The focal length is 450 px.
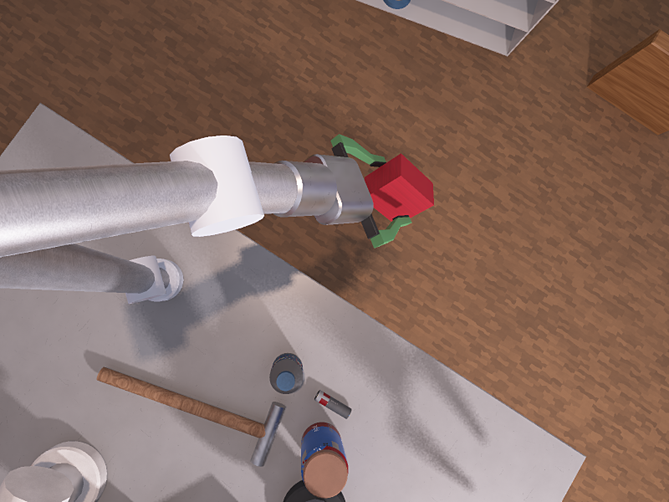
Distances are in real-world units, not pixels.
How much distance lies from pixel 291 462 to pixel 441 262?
2.945 ft

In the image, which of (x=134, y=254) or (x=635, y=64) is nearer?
(x=134, y=254)

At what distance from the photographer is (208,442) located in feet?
2.730

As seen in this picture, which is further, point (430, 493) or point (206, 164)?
point (430, 493)

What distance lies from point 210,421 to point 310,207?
58.0cm

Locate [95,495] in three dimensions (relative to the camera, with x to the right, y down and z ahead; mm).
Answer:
(-413, 423, 780)

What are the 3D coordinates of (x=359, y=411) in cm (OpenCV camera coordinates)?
(4.7, 30.4, 85.7)

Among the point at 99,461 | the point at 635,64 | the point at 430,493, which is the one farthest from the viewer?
the point at 635,64

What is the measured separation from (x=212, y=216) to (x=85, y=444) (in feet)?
2.290

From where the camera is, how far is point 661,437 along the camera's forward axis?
1551mm

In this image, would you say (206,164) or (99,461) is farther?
(99,461)

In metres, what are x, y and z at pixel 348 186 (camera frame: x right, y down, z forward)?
(0.014, -0.068, 0.471)

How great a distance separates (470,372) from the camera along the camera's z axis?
1.516 m

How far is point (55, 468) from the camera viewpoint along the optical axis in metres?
0.754

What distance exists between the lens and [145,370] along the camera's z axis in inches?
32.77

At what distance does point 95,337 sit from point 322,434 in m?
0.449

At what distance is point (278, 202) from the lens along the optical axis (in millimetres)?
394

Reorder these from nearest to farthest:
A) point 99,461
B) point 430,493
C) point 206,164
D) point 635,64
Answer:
point 206,164, point 99,461, point 430,493, point 635,64

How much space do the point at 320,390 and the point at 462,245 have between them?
88.5 centimetres

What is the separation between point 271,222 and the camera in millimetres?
1500

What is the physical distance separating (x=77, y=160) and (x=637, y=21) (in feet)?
6.249

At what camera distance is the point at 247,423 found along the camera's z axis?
81.7 cm

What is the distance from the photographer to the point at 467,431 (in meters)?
0.870
